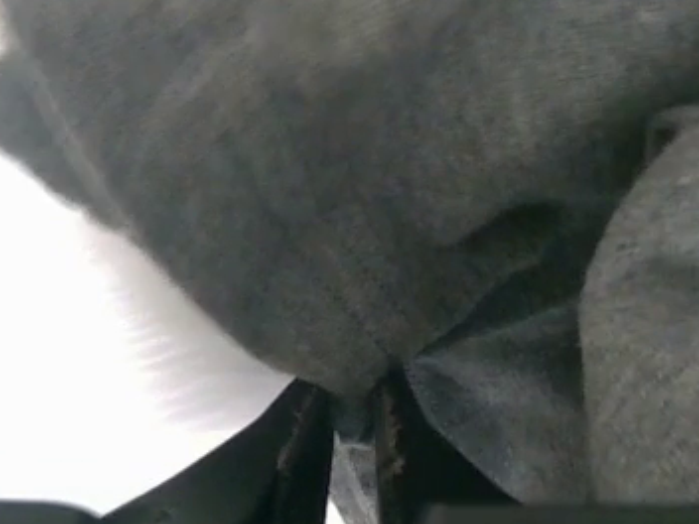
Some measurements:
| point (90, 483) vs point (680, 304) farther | Point (90, 483) |
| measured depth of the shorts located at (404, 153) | 10.6 cm |
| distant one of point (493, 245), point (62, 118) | Point (493, 245) |
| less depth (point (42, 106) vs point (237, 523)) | Point (237, 523) |
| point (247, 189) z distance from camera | 10.4 cm |
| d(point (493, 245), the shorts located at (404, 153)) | 2.4 cm |
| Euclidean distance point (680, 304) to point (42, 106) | 8.8 cm |
